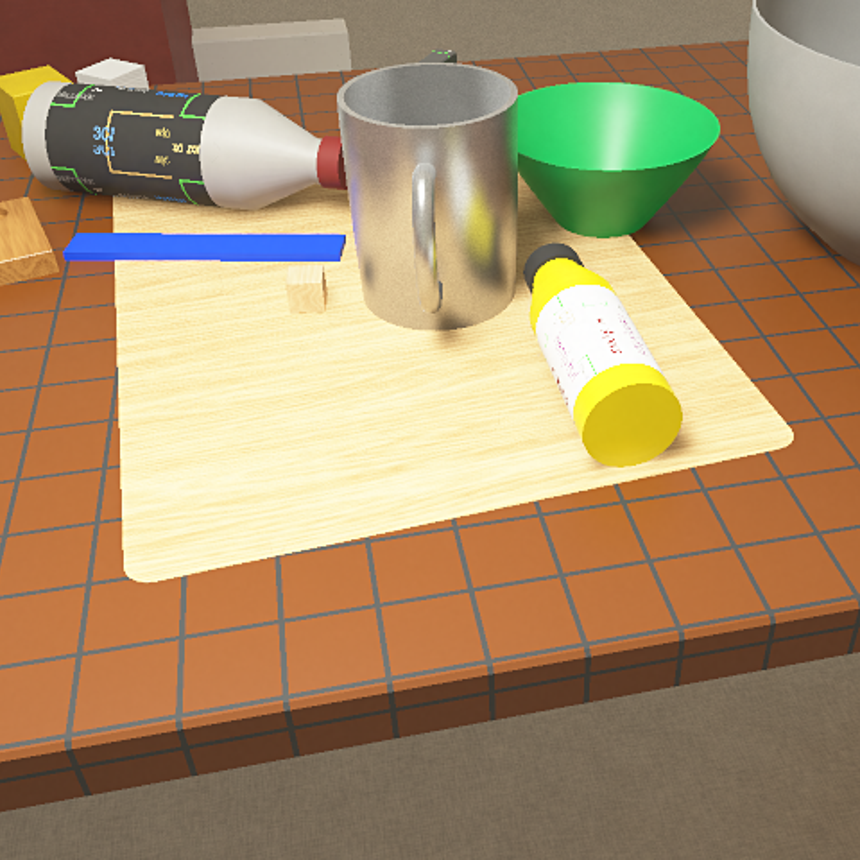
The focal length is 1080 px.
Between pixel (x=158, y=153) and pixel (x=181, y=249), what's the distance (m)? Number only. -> 0.061
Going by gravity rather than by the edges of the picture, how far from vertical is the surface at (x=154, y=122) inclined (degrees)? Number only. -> 49
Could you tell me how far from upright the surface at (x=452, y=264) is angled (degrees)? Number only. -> 2
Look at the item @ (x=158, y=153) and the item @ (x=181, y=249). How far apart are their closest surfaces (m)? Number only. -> 0.022
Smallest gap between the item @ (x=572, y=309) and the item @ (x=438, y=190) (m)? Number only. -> 0.008
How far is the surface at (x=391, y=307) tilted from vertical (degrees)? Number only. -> 2
